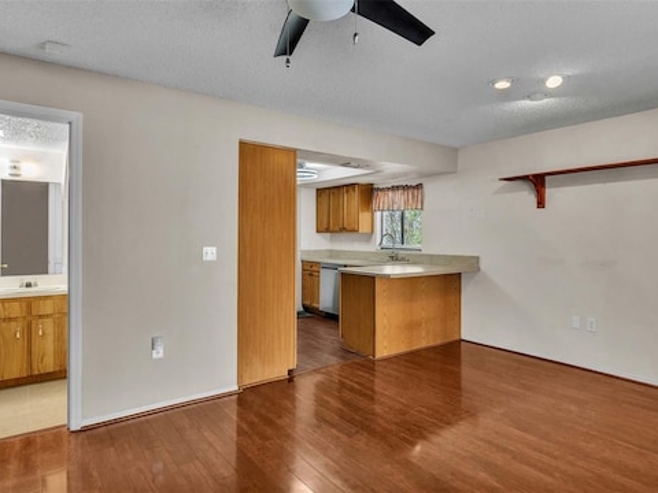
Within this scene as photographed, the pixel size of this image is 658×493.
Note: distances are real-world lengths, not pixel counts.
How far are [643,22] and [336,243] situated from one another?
5498mm

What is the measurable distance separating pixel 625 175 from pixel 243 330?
12.2 feet

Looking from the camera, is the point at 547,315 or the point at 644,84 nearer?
the point at 644,84

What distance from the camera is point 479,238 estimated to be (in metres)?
5.02

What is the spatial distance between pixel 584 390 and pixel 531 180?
2131mm

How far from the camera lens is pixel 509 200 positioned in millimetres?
4721

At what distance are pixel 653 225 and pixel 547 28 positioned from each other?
7.95ft

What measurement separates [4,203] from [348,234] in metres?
4.68

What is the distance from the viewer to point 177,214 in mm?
3140

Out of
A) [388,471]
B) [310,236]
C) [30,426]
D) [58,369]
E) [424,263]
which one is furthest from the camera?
[310,236]

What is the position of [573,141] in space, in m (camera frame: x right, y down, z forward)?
(2.44, -1.05, 4.15)

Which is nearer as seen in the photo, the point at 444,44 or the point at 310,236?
the point at 444,44

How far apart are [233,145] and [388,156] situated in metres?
1.83

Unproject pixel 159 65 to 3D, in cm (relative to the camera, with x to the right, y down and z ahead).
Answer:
(-111, -119, 269)

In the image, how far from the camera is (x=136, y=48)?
246cm

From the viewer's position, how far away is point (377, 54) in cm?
253

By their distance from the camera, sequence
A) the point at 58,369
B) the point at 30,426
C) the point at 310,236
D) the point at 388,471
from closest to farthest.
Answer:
the point at 388,471, the point at 30,426, the point at 58,369, the point at 310,236

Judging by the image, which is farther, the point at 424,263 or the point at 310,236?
the point at 310,236

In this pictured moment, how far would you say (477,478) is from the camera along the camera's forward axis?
2219 mm

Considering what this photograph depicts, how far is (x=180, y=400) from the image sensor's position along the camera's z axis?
315 cm

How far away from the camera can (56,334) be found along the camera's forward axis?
373 centimetres

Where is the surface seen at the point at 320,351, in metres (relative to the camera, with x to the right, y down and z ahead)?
(-0.10, 1.18, 4.66)

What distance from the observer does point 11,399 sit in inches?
131
